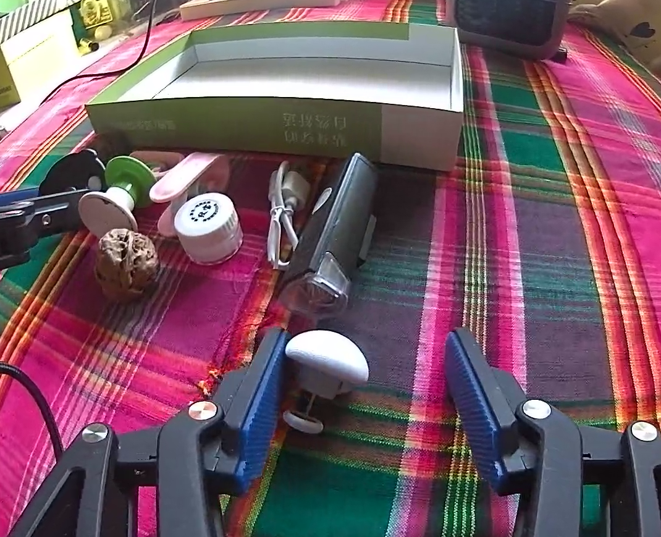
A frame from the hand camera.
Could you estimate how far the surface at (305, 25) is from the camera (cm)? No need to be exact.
27 cm.

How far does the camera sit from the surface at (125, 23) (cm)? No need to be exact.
51 cm.

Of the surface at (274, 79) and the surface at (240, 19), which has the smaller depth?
The surface at (274, 79).

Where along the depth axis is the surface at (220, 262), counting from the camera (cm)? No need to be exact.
16 cm.

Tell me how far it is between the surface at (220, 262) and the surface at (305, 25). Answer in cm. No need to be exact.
23 cm.

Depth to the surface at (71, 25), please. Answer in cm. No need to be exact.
42 cm.

